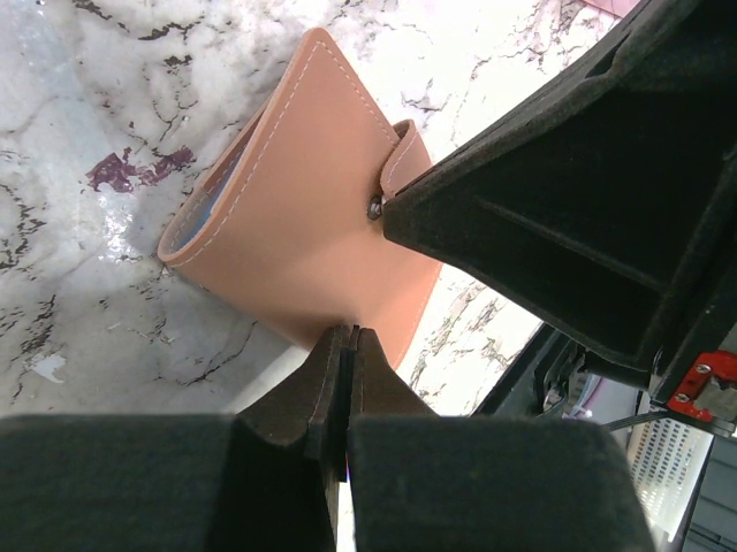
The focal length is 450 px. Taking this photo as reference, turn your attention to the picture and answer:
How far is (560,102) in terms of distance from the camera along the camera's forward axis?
84mm

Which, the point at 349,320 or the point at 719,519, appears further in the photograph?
the point at 719,519

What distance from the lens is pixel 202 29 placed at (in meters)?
0.110

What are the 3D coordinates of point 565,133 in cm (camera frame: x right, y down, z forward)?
(3.9, -3.0, 9.0)

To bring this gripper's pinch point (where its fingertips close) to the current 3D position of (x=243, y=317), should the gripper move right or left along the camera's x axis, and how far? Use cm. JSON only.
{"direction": "left", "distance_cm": 3.3}

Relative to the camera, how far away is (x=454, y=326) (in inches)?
9.49

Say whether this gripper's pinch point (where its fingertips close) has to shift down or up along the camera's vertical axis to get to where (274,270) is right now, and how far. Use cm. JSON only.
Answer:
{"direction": "up", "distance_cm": 2.2}

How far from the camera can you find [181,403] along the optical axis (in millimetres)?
130

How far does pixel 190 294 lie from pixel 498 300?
199 millimetres

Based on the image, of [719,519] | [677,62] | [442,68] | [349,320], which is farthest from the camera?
[719,519]

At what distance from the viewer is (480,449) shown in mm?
32

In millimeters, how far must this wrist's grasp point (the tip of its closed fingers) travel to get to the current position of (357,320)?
7

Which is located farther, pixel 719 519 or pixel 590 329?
pixel 719 519

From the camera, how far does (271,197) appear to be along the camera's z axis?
11.6 cm

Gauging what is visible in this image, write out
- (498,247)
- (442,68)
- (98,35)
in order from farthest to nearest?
(442,68) > (498,247) > (98,35)

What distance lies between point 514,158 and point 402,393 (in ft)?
0.187

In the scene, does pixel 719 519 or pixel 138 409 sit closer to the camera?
pixel 138 409

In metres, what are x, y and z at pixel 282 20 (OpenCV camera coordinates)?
(-0.025, -0.073, 0.125)

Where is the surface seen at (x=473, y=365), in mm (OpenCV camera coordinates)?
(61, 50, 272)

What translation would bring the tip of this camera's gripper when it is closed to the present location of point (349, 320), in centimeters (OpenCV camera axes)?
(-0.1, -0.6, 0.1)

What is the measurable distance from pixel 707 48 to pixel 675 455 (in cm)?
89.6

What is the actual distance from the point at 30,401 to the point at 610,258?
0.132m

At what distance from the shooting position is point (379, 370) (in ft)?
0.333

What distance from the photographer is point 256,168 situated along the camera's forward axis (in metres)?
0.111

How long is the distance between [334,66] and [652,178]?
0.274ft

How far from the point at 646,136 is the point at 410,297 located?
10.3 centimetres

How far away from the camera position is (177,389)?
128 millimetres
